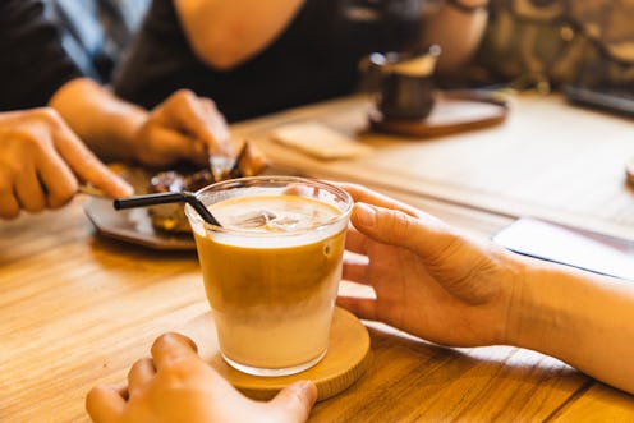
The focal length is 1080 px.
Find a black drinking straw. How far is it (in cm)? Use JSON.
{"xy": [165, 201], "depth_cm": 55.9}
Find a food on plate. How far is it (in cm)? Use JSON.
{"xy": [198, 182], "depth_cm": 77.4}
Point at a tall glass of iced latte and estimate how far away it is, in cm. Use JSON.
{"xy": [272, 269], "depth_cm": 53.1}
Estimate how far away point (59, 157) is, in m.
0.77
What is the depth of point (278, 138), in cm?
99.2
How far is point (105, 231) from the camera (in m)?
0.73
